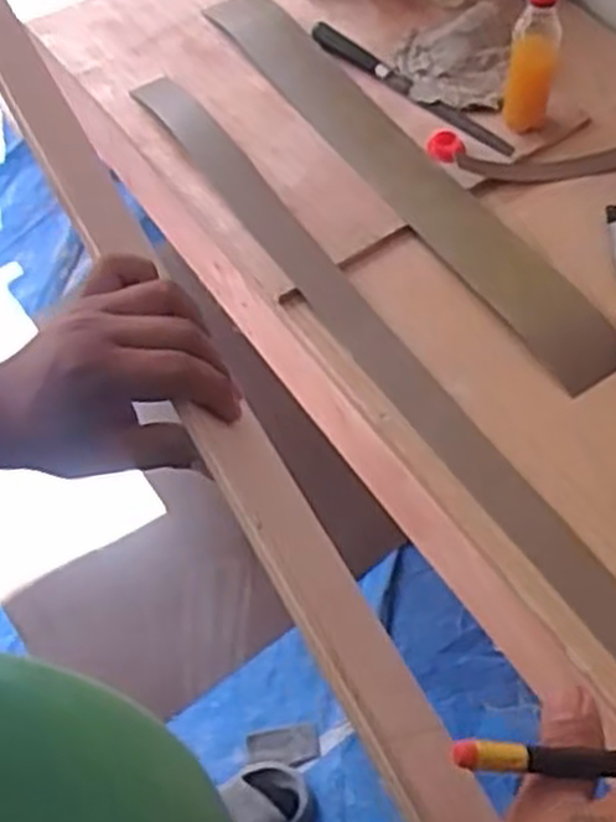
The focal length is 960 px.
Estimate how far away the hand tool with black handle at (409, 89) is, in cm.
119.9
